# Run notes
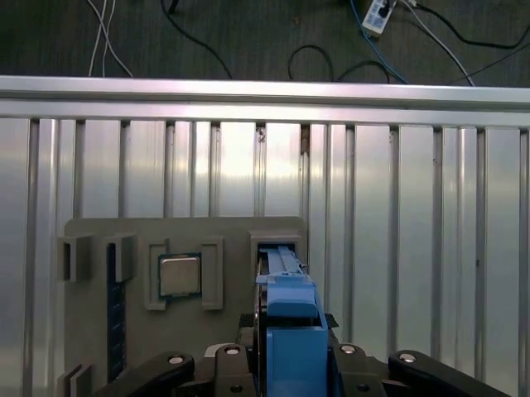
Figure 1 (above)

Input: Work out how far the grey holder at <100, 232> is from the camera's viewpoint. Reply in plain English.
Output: In this image, the depth of the grey holder at <100, 232> is roughly 27.9 centimeters.
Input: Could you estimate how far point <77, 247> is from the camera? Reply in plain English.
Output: Judging by eye, point <77, 247> is 25.9 centimeters from the camera.
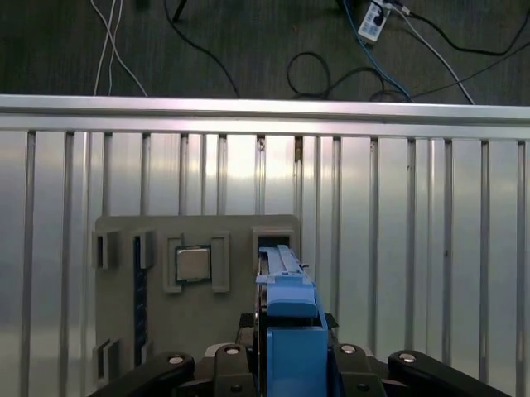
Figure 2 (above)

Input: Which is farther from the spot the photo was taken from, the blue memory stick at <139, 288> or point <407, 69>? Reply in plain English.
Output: Between point <407, 69> and the blue memory stick at <139, 288>, the one that lies farther from the camera is point <407, 69>.
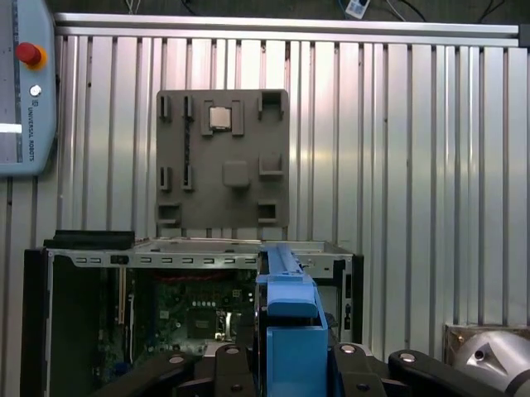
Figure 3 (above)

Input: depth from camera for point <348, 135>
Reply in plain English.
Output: The picture puts point <348, 135> at a depth of 53.1 centimeters.
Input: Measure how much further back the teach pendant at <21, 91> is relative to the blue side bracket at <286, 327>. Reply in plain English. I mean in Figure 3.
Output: The camera's distance to the teach pendant at <21, 91> is greater than its distance to the blue side bracket at <286, 327> by 36.4 centimeters.
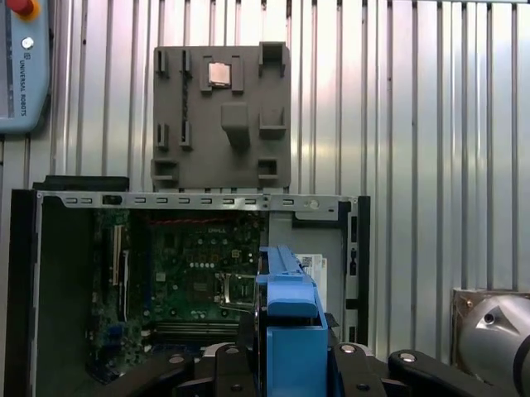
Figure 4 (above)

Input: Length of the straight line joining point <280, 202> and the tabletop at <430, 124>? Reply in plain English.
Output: The tabletop at <430, 124> lies at a distance from point <280, 202> of about 32.9 centimeters.
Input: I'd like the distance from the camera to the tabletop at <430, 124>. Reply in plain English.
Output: The tabletop at <430, 124> has a depth from the camera of 51.3 centimeters.
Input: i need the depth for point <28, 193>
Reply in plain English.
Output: Relative to the camera, point <28, 193> sits at a depth of 32.5 centimeters.
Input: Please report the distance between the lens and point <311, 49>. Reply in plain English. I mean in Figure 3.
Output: The distance from the camera to point <311, 49> is 53.5 centimeters.
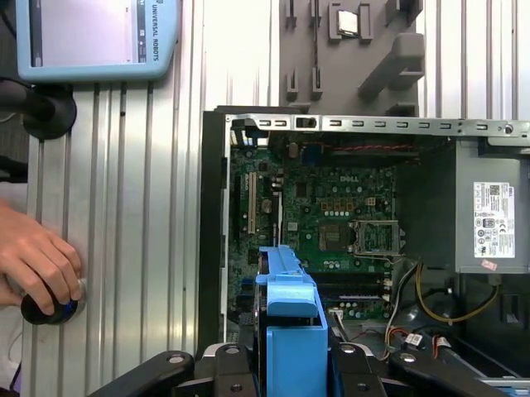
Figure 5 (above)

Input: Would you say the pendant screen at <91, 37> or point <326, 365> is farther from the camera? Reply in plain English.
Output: For the pendant screen at <91, 37> versus point <326, 365>, the deeper object is the pendant screen at <91, 37>.
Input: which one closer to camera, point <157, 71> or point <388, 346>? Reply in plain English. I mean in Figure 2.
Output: Of point <157, 71> and point <388, 346>, the camera is closer to point <388, 346>.
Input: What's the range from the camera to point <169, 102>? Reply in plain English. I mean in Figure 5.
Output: From where the picture was taken, point <169, 102> is about 49.3 centimeters away.
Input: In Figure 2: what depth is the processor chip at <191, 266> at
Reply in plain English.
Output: The processor chip at <191, 266> lies at roughly 32.2 centimeters from the camera.
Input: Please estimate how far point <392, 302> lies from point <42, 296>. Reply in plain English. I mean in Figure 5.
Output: Measured in 3D, the distance from point <392, 302> to point <42, 296> is 46.5 centimeters.
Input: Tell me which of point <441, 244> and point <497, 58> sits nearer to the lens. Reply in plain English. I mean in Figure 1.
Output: Of the two, point <441, 244> and point <497, 58>, the one nearest the camera is point <441, 244>.
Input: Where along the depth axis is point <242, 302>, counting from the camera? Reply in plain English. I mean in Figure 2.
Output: The camera depth at point <242, 302> is 33.1 centimeters.
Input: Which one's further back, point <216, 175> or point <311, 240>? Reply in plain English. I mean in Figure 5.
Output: Of point <216, 175> and point <311, 240>, the one farther from the camera is point <311, 240>.
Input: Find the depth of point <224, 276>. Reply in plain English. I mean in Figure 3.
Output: From where the picture was taken, point <224, 276> is about 49.7 centimeters away.
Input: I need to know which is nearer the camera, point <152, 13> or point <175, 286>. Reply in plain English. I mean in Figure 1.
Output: Comparing how far point <152, 13> and point <175, 286> are from the camera, the nearer is point <175, 286>.
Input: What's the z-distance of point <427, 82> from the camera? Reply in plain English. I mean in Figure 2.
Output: The camera depth at point <427, 82> is 120.4 centimeters.
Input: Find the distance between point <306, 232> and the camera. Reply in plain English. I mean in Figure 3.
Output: The distance from the camera to point <306, 232> comes out to 52.5 centimeters.
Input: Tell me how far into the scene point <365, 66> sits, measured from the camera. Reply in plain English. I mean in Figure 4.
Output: Point <365, 66> lies at roughly 51.7 centimeters from the camera.
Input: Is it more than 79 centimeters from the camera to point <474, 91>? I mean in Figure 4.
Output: no
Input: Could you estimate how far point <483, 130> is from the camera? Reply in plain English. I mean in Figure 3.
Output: In camera coordinates, point <483, 130> has a depth of 53.4 centimeters.
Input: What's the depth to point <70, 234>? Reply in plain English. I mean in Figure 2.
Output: Looking through the camera, point <70, 234> is about 34.1 centimeters away.
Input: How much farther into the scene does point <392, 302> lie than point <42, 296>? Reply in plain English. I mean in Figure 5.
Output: The camera's distance to point <392, 302> is greater than its distance to point <42, 296> by 6.3 centimeters.
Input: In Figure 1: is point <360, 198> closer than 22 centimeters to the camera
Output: no
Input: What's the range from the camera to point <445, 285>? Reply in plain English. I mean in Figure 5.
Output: The camera sees point <445, 285> at a depth of 48.1 centimeters.
